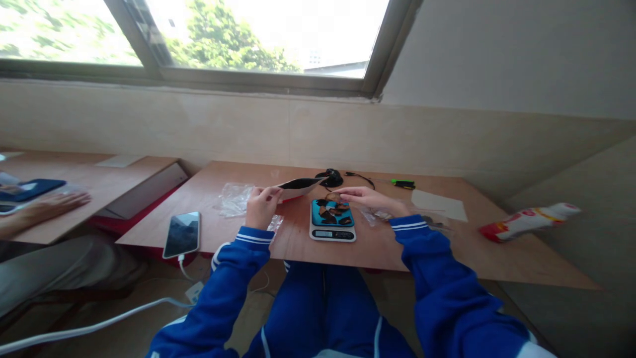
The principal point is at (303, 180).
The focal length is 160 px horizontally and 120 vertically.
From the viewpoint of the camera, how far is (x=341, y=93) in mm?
525

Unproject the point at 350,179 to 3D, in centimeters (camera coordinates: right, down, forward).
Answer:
(21.2, -0.6, 72.1)

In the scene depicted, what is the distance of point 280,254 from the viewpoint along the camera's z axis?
0.418 metres

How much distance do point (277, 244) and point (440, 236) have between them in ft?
1.210

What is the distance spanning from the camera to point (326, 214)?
50.0cm

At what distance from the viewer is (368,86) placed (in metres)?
0.501

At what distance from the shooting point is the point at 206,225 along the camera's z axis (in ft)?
1.593

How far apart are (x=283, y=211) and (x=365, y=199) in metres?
0.294

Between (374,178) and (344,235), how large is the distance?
417mm

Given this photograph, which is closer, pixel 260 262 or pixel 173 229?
pixel 260 262

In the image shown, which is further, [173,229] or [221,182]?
[221,182]

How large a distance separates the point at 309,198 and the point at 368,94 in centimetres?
50.8

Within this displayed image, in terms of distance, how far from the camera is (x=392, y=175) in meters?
0.757

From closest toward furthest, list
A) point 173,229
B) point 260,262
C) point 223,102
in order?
point 260,262 → point 173,229 → point 223,102

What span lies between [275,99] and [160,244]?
670mm

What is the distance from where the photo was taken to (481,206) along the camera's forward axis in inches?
23.23

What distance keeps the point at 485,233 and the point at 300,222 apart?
1.809 feet

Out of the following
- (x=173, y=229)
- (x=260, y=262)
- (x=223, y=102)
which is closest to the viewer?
(x=260, y=262)

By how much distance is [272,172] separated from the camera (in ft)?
2.403

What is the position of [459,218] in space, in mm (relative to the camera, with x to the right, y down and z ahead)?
(527, 170, 536)

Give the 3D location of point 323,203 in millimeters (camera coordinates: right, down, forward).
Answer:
(67, 104, 539)

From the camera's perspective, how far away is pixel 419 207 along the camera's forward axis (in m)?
0.579
